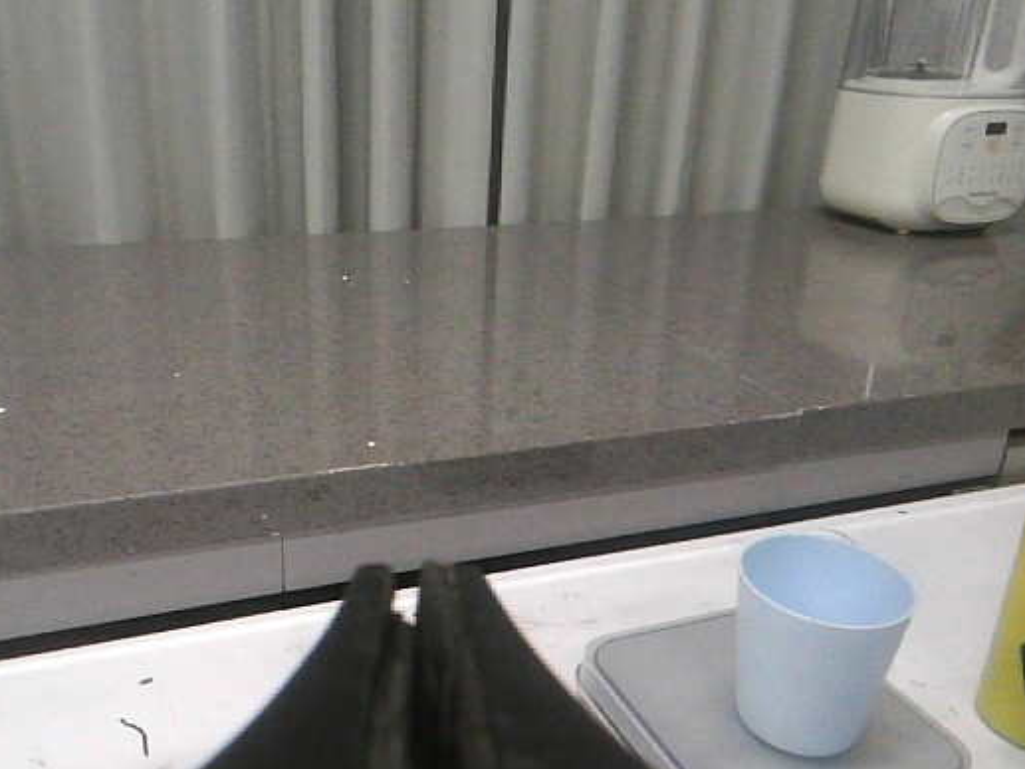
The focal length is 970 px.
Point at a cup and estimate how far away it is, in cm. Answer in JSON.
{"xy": [819, 637], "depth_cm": 41.7}
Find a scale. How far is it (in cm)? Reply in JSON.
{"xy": [681, 698], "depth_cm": 49.4}
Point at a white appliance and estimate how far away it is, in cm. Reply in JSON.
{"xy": [934, 104], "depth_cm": 115.6}
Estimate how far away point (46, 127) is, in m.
1.085
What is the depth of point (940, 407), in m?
0.733
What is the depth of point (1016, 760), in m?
0.512
